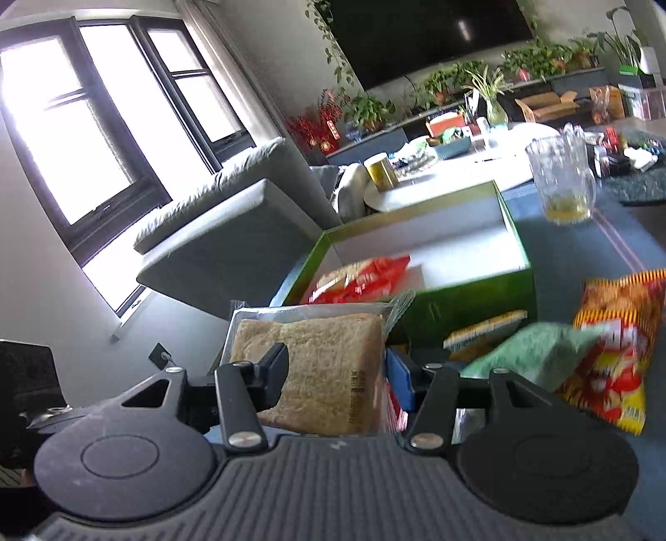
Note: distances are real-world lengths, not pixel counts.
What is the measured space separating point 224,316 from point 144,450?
1066 millimetres

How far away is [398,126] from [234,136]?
4.124 feet

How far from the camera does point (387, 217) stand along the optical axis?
444mm

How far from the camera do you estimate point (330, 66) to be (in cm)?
211.6

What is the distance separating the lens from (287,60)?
6.967ft

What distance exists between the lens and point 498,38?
1.674 metres

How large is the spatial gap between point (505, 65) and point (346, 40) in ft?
4.287

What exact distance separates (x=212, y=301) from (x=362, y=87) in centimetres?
214.6

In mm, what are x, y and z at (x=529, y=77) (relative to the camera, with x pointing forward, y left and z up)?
(1694, -1529, 1577)

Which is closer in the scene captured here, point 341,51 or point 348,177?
point 348,177

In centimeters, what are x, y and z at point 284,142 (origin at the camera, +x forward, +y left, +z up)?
(68.2, 12.0, 31.9)

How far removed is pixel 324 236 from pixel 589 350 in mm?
399

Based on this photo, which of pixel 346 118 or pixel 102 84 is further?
pixel 346 118

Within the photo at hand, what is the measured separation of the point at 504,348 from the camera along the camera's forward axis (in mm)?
189

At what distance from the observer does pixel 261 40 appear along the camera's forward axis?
202.8cm

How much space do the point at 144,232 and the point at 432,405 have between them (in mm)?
939

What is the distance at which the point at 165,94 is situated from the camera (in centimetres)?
156.7

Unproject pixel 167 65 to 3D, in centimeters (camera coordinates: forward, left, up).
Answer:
(161.7, 122.1, 154.6)

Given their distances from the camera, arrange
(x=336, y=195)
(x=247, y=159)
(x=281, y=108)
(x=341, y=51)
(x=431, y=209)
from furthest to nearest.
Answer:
(x=281, y=108)
(x=341, y=51)
(x=336, y=195)
(x=247, y=159)
(x=431, y=209)

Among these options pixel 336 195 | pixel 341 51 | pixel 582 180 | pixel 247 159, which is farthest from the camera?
pixel 341 51

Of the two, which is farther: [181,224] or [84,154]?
[84,154]

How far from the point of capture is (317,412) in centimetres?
12.5

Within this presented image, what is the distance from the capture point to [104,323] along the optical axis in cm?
90.5
